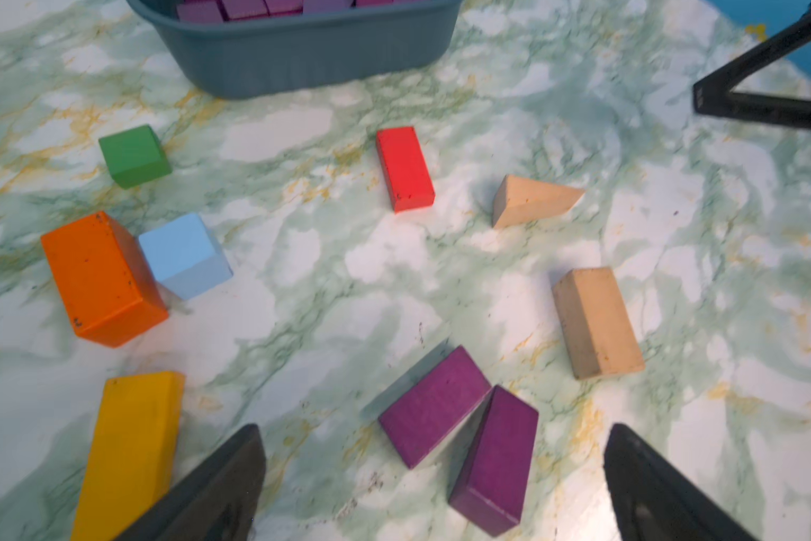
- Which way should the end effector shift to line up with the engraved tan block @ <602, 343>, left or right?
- right
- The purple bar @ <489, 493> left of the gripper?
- no
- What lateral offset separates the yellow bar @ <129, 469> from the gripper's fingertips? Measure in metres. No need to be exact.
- left: 0.13 metres
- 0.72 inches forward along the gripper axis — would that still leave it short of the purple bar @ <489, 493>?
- yes
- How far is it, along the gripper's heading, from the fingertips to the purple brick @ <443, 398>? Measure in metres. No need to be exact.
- 0.07 metres
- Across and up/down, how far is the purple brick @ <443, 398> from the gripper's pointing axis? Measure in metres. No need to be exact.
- right: 0.01 metres and down: 0.07 metres
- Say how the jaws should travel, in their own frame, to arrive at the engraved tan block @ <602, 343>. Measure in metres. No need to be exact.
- right: 0.10 metres, down: 0.05 metres and forward: 0.10 metres
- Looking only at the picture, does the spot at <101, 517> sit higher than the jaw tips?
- no
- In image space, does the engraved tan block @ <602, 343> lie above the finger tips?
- yes
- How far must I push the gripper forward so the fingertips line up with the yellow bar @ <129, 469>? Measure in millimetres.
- 37 millimetres
